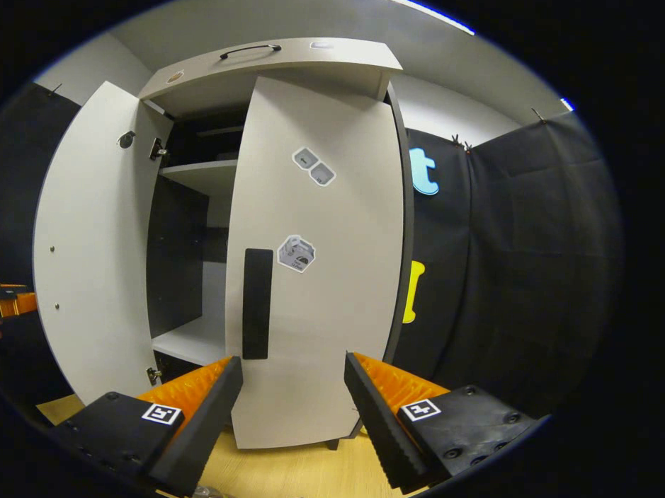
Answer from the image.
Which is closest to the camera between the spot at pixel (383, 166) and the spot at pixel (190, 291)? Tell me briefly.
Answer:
The spot at pixel (383, 166).
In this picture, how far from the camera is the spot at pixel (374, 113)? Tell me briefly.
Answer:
Its depth is about 35.8cm.
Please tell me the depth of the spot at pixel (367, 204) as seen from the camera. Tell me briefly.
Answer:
34.5cm or so.
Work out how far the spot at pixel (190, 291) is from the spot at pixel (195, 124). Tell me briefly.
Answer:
Around 53.0cm, point to point.
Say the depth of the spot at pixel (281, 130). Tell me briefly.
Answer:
Somewhere near 30.3cm.
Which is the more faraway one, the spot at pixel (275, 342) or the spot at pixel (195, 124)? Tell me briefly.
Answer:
the spot at pixel (195, 124)
